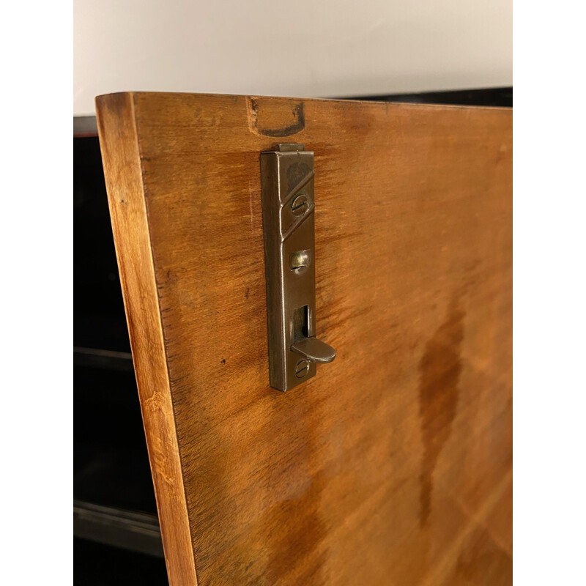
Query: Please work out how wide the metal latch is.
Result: 1.5 cm
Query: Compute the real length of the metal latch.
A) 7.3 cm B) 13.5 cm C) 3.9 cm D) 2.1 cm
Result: A
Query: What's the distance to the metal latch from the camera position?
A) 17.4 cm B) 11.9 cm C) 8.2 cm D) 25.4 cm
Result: D
